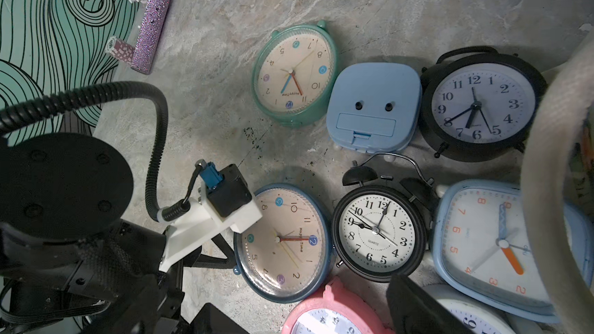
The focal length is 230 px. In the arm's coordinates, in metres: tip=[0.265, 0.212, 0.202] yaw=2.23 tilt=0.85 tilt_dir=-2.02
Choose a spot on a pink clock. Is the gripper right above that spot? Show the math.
Pink clock: at (333, 331)
Where the gripper would land: (342, 252)
Error right in the image: about -0.015 m
Error up in the image: about -0.068 m
Image right, in the arm's axes = (cos(yaw), sin(yaw)) = (cos(2.23), sin(2.23)) = (-0.612, 0.790)
Image up, in the arm's axes = (-sin(yaw), cos(yaw)) = (-0.790, -0.612)
Move = error right * image right + error up * image up = -0.015 * (-0.612, 0.790) + (-0.068) * (-0.790, -0.612) = (0.063, 0.030) m
Goal = tip + move = (0.265, 0.212) + (0.063, 0.030) = (0.328, 0.242) m
Length of the move = sqrt(0.063^2 + 0.030^2) = 0.070 m
Lined up (within 0.02 m)? 0.070 >= 0.02, so no
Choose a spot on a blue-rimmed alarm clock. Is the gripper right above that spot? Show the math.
Blue-rimmed alarm clock: at (376, 91)
Where the gripper would land: (342, 252)
Error right in the image: about 0.048 m
Error up in the image: about 0.153 m
Image right, in the arm's axes = (cos(yaw), sin(yaw)) = (cos(2.23), sin(2.23)) = (-0.612, 0.790)
Image up, in the arm's axes = (-sin(yaw), cos(yaw)) = (-0.790, -0.612)
Move = error right * image right + error up * image up = 0.048 * (-0.612, 0.790) + 0.153 * (-0.790, -0.612) = (-0.150, -0.056) m
Goal = tip + move = (0.265, 0.212) + (-0.150, -0.056) = (0.115, 0.156) m
Length of the move = sqrt((-0.150)^2 + (-0.056)^2) = 0.160 m
Lined up (within 0.02 m)? 0.160 >= 0.02, so no
